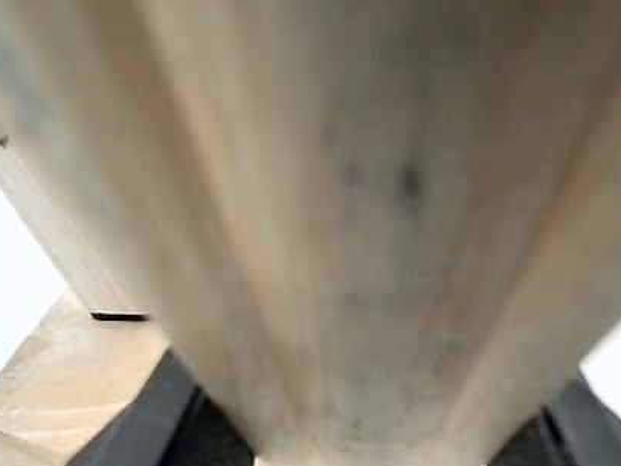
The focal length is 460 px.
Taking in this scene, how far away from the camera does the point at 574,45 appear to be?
0.033m

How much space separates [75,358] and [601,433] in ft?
0.742

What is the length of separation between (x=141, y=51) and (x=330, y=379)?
41mm

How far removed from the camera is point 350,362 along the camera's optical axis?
0.180 ft

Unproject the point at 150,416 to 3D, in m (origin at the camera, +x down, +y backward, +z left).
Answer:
(0.025, -0.062, 0.021)

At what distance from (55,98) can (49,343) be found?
0.780ft

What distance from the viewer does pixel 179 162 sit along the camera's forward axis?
44 millimetres

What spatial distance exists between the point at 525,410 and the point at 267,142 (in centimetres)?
4.9

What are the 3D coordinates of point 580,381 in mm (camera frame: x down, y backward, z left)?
(21, -61, -39)

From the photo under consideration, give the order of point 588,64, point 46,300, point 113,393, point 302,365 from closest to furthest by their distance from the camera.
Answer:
point 588,64
point 302,365
point 113,393
point 46,300

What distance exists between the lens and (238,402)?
66 mm

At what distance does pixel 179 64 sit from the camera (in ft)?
0.128

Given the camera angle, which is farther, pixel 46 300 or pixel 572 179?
pixel 46 300

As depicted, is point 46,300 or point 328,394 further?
point 46,300

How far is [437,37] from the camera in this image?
0.110 feet

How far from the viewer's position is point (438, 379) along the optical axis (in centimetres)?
5.5

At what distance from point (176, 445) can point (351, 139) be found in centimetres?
4.5

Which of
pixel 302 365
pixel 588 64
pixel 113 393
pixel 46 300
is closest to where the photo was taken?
pixel 588 64

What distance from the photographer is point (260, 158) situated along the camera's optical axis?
0.136ft

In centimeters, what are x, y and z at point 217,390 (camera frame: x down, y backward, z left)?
(2.2, -6.5, 1.3)

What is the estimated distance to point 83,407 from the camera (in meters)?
0.198

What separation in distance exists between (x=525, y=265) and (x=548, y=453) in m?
0.029

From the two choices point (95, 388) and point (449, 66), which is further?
point (95, 388)
